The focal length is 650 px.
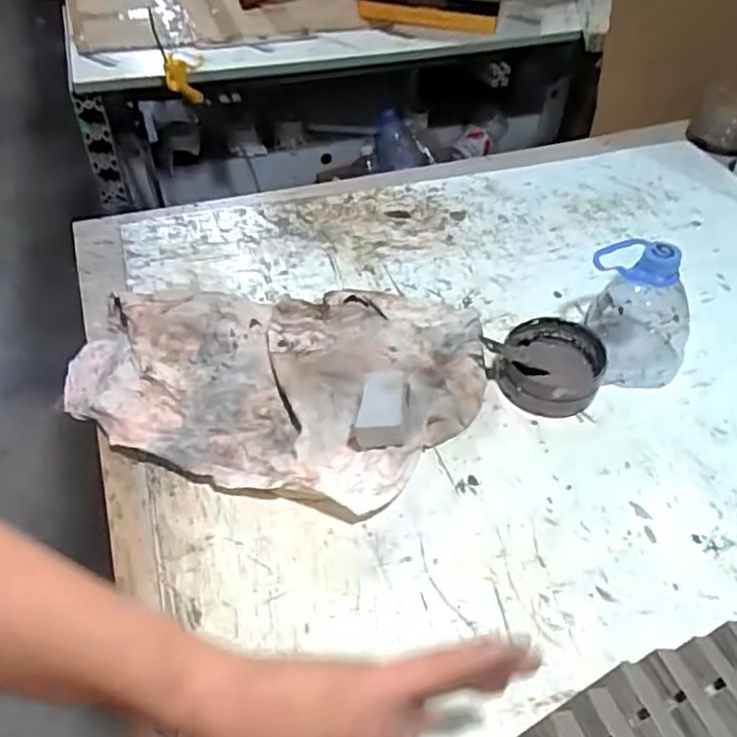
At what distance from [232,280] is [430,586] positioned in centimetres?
41.8

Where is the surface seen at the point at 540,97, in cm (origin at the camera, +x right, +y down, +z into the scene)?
(48.3, -75.9, 184.0)

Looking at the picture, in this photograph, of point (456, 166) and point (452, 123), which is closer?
point (456, 166)

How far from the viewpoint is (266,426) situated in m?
0.57

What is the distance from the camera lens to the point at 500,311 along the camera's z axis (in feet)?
2.34

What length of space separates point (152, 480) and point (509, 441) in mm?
307

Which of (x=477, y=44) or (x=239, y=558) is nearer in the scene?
(x=239, y=558)

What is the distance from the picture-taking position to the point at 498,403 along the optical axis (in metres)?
0.61

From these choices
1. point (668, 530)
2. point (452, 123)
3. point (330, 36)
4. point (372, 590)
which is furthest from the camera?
point (452, 123)

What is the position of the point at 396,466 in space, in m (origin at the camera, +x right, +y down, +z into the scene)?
(0.023, 0.080, 0.536)

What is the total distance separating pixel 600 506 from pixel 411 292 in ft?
1.02

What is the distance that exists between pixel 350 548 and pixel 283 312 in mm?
247

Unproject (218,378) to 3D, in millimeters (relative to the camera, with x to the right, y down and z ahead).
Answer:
(-143, 9, 622)

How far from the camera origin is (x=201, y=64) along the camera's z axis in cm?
139.4

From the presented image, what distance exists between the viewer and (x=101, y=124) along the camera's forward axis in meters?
1.36

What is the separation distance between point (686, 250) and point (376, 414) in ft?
1.59

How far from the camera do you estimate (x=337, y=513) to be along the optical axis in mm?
527

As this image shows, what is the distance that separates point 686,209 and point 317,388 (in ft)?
1.89

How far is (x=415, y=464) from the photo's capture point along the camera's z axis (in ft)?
1.80

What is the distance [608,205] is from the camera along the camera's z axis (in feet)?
2.85

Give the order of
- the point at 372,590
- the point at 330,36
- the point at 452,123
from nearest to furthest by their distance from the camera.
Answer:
the point at 372,590 < the point at 330,36 < the point at 452,123

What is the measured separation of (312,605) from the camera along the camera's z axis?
465mm

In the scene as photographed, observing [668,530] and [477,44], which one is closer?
[668,530]
